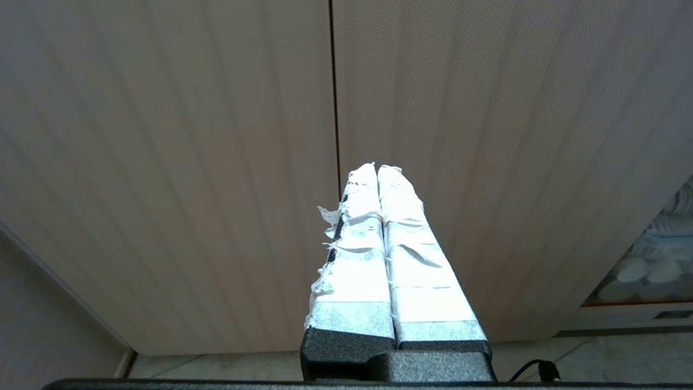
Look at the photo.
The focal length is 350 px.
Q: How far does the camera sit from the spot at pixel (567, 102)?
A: In camera coordinates, the spot at pixel (567, 102) has a depth of 33.6 centimetres.
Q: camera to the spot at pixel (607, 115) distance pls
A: By my estimate, the spot at pixel (607, 115) is 34.9 centimetres from the camera.
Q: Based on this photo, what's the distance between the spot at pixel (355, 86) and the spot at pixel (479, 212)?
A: The distance separating the spot at pixel (355, 86) and the spot at pixel (479, 212) is roughly 23.3 centimetres.
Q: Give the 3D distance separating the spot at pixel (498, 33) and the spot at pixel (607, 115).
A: A string stretched from the spot at pixel (498, 33) to the spot at pixel (607, 115) would measure 15.7 centimetres.
